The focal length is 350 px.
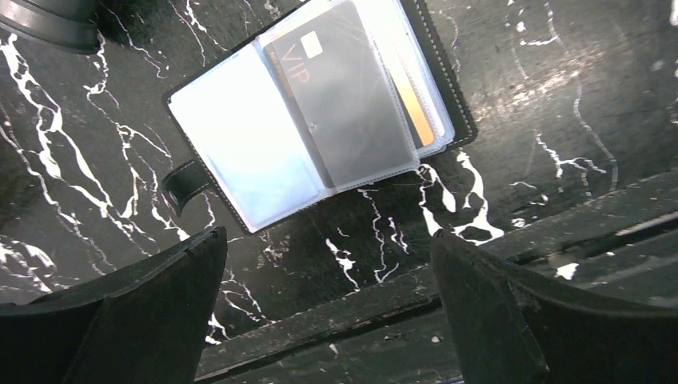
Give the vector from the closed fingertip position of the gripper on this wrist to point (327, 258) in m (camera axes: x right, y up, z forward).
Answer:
(-0.001, -0.025, 0.085)

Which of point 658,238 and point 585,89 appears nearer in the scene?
point 585,89

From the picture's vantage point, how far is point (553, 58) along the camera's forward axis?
169 mm

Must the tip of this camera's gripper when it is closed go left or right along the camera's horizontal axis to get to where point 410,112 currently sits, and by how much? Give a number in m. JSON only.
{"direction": "right", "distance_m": 0.042}

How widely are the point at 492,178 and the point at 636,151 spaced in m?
0.072

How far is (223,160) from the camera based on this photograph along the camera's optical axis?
209 millimetres

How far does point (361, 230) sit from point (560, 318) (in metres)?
0.158

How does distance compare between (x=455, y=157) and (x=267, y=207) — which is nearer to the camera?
(x=455, y=157)

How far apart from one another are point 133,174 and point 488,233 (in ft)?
0.778

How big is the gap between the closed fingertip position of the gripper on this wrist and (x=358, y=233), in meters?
0.077

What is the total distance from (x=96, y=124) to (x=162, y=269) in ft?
0.605

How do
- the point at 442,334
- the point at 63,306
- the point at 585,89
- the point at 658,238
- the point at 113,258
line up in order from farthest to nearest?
the point at 113,258, the point at 442,334, the point at 658,238, the point at 585,89, the point at 63,306

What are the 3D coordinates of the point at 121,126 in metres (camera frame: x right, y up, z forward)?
(-0.138, 0.046, 0.225)

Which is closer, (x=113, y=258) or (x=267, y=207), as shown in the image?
(x=267, y=207)

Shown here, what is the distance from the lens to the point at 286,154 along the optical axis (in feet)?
0.656

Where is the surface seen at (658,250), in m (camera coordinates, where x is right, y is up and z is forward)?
(0.188, -0.032, 0.197)

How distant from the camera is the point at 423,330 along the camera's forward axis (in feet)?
0.804

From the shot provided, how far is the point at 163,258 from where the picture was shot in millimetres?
104

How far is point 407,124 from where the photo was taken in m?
0.178

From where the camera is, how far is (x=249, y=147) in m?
0.203

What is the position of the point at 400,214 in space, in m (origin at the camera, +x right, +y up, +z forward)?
(0.042, -0.011, 0.214)

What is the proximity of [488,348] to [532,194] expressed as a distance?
5.05 inches

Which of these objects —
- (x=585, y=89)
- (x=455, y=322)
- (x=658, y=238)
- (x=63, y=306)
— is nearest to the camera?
(x=63, y=306)

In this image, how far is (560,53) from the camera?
0.552ft

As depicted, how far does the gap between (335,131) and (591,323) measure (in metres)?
0.147

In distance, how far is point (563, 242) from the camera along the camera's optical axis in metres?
0.205

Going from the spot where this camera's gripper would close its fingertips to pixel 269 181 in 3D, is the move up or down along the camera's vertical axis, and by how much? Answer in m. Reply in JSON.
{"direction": "up", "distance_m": 0.026}
